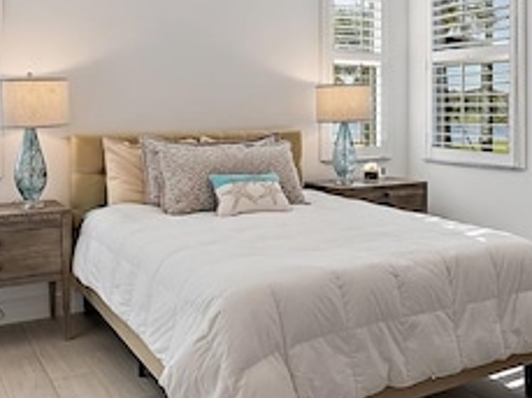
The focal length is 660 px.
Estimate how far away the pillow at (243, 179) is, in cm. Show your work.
Opposite edges: (209, 182), (275, 174)
Physical size ≈ 36.7 cm
Size in pixels = √((275 − 209)² + (182 − 174)²) = 66 px
Depth = focal length × physical size / size in pixels = 660 × 36.7 / 66 = 367.0 cm
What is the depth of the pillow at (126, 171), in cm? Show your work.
Opposite edges: (121, 137), (126, 203)
Physical size ≈ 38.0 cm
Size in pixels = √((126 − 121)² + (203 − 137)²) = 66 px
Depth = focal length × physical size / size in pixels = 660 × 38.0 / 66 = 380.0 cm
